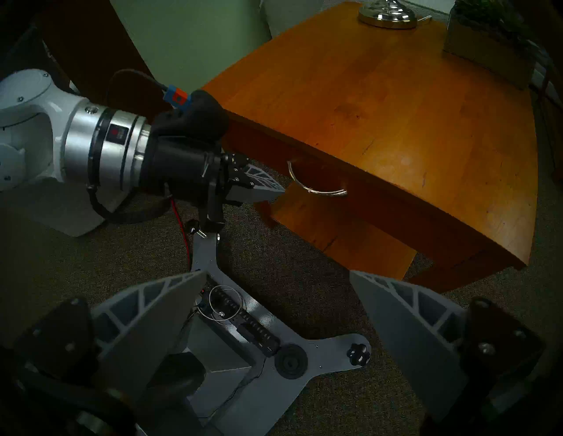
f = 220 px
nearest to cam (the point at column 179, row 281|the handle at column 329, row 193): the point at column 179, row 281
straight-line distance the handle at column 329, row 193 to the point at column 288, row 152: 9.2 cm
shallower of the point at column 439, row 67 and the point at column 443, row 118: the point at column 443, row 118
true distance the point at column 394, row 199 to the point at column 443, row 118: 14.4 cm
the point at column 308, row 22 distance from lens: 47.0 cm
